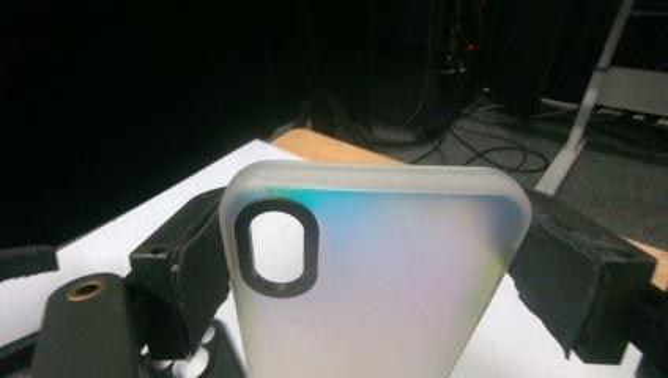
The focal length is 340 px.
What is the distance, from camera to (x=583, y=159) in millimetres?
1519

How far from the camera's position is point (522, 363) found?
0.269 meters

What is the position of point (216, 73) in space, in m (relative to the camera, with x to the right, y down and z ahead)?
(-0.425, -0.421, 1.248)

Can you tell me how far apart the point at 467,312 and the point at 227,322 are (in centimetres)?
28.7

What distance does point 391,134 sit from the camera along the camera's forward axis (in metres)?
1.762

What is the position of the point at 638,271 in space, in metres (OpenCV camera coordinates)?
(0.054, 0.015, 0.060)

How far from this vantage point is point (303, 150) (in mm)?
590

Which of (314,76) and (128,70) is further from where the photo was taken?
(314,76)

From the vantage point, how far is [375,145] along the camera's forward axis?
171.2 cm

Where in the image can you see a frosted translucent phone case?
(371,284)

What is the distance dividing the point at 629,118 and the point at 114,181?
232.2 centimetres

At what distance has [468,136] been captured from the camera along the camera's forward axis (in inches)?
68.97

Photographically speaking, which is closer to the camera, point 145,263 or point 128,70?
point 145,263

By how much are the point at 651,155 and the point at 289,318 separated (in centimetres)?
199.8

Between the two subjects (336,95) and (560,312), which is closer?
(560,312)

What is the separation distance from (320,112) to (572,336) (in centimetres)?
159.0

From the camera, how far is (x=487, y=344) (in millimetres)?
284

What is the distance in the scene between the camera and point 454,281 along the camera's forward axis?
0.077 meters
